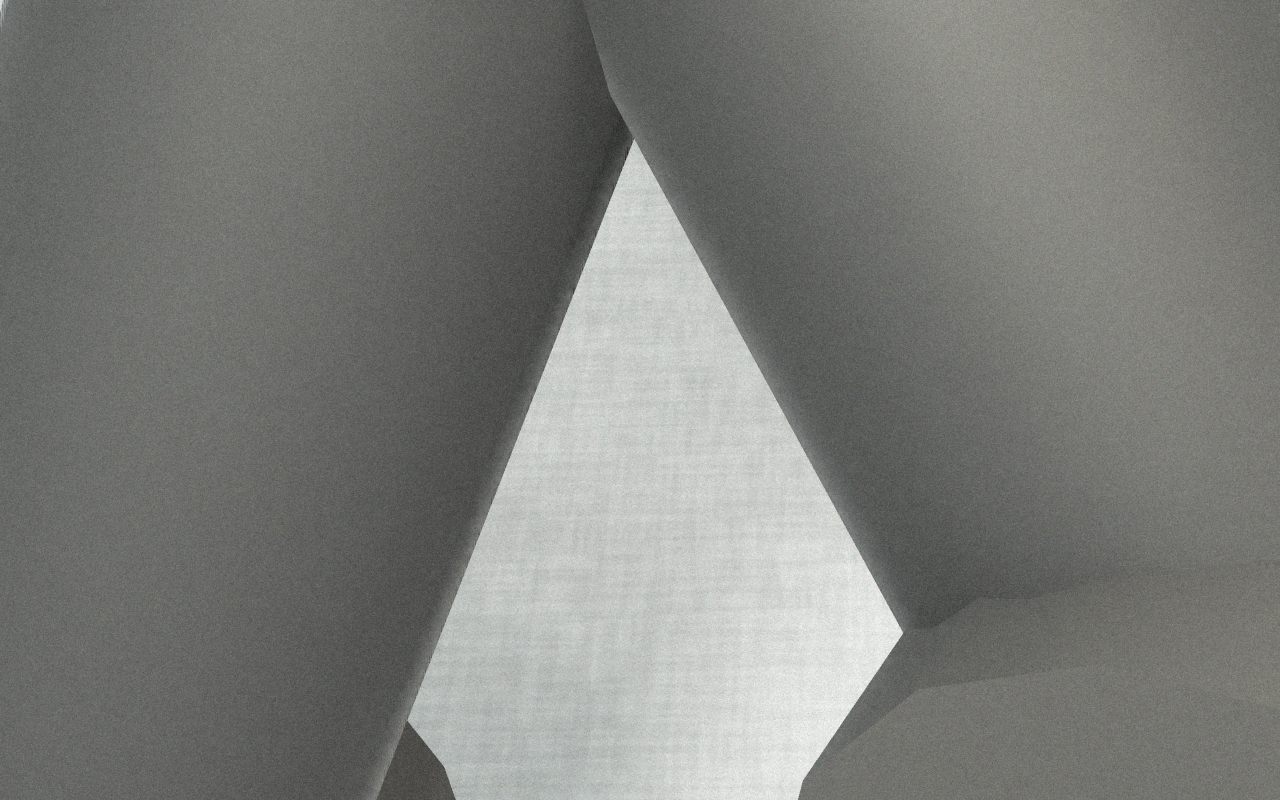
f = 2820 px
Prompt: I need to know if point 692,146 is closer than 420 millimetres to the camera.
1) Yes
2) No
Response: 1

Prompt: Pick the nearer of point 398,763 and point 294,117.
1) point 294,117
2) point 398,763
Response: 1

Prompt: Which is closer: point 622,133, point 494,691?
1) point 494,691
2) point 622,133
Response: 2

Prompt: From this vantage point, how far off is point 1,388?
1) 326 millimetres
2) 74 millimetres
3) 685 millimetres
4) 155 millimetres
Response: 1

Prompt: If I'm looking through this camera, how far away is point 449,793?
1) 426 millimetres
2) 632 millimetres
Response: 1

Prompt: How far off is point 692,146 from point 294,117?
1) 64 millimetres
2) 42 millimetres
Response: 2

